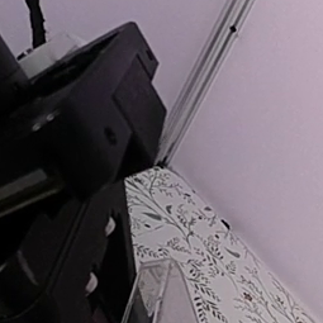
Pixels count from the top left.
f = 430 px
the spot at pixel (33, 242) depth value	0.072 m
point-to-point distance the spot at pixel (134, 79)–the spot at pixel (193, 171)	0.714 m
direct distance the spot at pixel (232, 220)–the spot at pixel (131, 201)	0.193 m
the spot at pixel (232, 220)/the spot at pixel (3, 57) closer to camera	the spot at pixel (3, 57)
